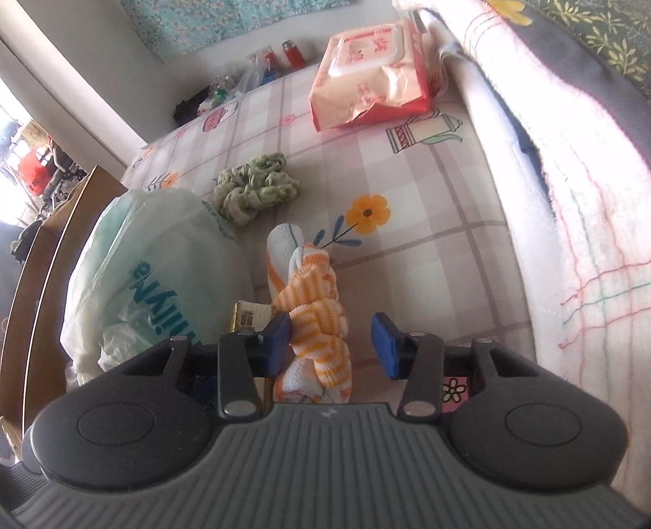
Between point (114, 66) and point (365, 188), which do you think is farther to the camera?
point (114, 66)

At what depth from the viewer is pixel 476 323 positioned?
162 mm

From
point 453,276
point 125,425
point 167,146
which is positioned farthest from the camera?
point 167,146

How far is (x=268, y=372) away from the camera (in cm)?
9.1

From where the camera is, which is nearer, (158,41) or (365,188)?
(365,188)

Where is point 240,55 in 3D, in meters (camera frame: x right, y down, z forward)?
(-0.535, -1.159, 1.503)

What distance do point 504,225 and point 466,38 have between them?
172 mm

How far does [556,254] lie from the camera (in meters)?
0.134

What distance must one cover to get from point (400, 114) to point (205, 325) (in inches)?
9.61

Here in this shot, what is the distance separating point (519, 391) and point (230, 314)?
7.40 inches

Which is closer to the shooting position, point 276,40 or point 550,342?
point 550,342

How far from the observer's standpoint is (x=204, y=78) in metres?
1.612

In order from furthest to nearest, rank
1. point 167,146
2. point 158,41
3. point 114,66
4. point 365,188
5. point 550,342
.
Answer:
point 158,41 → point 114,66 → point 167,146 → point 365,188 → point 550,342

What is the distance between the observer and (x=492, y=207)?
19.5 cm

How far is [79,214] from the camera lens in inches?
10.65

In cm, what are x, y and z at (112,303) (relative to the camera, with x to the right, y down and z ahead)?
(-15.5, 4.0, 17.3)

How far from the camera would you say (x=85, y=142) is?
3.998 ft

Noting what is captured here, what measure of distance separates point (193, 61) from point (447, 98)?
1855 mm

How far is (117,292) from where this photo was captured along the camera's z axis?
177 millimetres

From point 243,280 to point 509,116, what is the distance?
242mm

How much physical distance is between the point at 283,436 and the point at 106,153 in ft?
6.323

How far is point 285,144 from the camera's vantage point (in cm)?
32.8

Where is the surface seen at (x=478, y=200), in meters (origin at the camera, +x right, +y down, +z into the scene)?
(0.109, -0.034, 0.201)
